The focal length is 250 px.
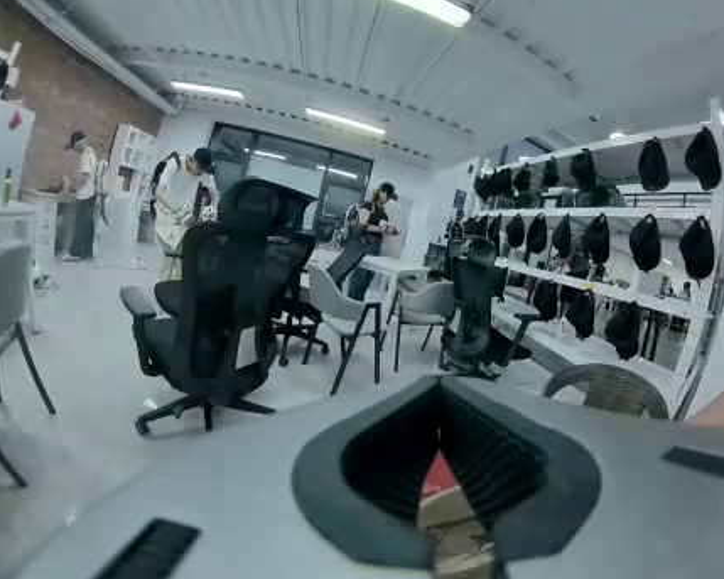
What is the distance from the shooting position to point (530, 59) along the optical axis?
127.7 cm

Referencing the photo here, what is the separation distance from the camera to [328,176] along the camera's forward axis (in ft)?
14.693

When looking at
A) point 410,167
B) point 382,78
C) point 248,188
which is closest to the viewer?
point 248,188

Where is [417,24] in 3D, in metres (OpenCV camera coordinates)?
(0.323, -2.249, 1.461)

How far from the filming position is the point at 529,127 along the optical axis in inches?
93.21

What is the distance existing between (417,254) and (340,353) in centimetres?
324.0

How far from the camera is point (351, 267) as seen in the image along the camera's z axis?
74.95 inches

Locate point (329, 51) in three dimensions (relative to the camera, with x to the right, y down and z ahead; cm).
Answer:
(-52.2, -256.7, 216.7)

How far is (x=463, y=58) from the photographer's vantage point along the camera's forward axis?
1698 millimetres

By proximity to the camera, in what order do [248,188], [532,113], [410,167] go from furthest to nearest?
[410,167] → [532,113] → [248,188]

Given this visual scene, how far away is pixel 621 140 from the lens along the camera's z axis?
751mm

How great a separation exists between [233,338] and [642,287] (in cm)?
323.4

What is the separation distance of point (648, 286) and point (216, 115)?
6.982 meters

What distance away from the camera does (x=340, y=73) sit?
8.462 feet

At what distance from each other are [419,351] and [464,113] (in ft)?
10.106

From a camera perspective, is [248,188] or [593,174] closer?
[248,188]

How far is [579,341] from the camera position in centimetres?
123.4

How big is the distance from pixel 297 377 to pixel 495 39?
9.592 feet

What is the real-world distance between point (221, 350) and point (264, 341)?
0.196 m

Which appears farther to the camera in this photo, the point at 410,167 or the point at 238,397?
the point at 410,167

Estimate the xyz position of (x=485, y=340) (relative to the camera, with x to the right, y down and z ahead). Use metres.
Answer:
(0.733, 0.330, 1.430)

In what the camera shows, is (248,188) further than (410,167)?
No

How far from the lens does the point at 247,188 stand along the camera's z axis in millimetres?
703
